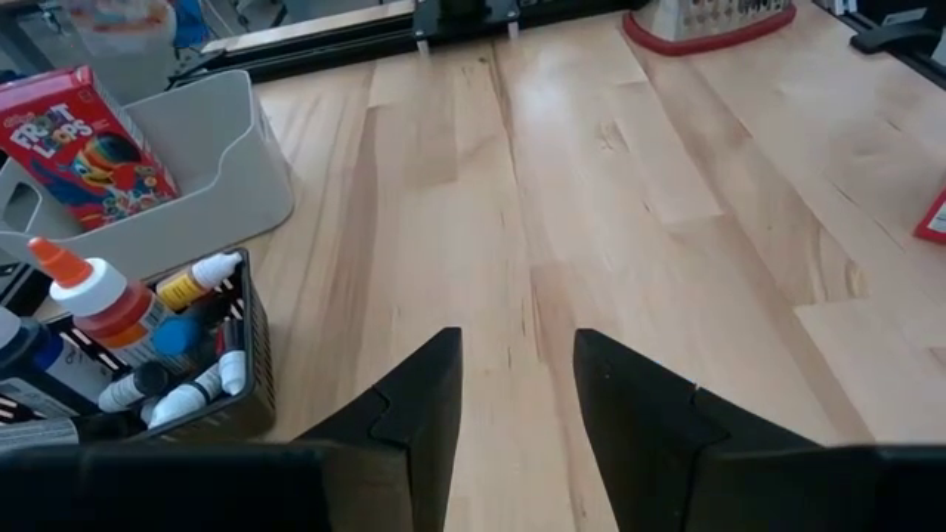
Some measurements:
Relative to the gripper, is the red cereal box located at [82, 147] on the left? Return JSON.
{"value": true}
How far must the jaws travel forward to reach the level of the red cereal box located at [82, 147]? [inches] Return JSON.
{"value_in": 10.7}
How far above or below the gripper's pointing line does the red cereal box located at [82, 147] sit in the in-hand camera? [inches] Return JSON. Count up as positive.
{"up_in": 0.8}
